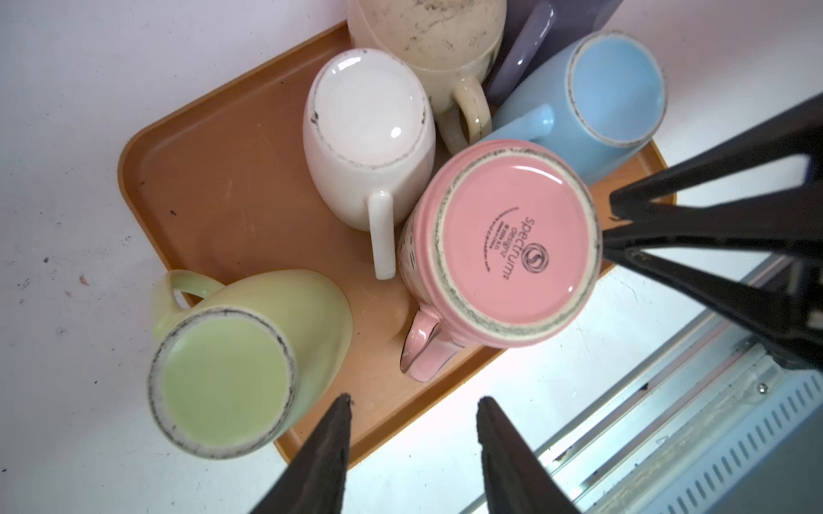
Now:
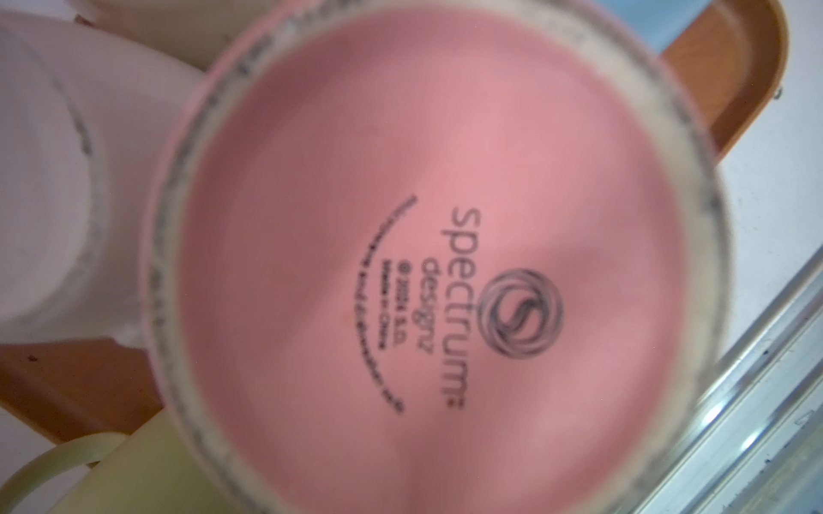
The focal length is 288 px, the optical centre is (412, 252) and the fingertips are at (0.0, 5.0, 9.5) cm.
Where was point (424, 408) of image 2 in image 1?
[496, 274]
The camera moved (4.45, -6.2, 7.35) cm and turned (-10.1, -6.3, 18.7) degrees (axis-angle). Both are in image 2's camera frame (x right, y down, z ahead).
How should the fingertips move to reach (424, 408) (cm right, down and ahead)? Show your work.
Match in image 1: (496, 274)
Lens distortion: small
Corrected for the turn = (496, 274) rotated by (10.1, 6.3, -18.7) degrees = (527, 189)
Shift in y = 189 − 408 = -219 px
Pixels from centre = 189 − 252 = -63 px
Depth = (focal length × move down − pixels from centre × move ahead) ÷ shift = (288 × (-6.2) − (-63) × 7.35) ÷ (-219) = (-1785.6 − (-463.05)) ÷ (-219) = -1322.55 ÷ (-219) = 6.0 cm
Right of the camera ≈ 0.2 cm
Down from the camera ≈ 3.1 cm
From the fingertips = (right, down, depth) − fingertips = (0.2, 3.1, 6.0) − (0.0, 5.0, 9.5) = (0.2, -1.9, -3.5) cm
Is that point where the fingertips would close? no
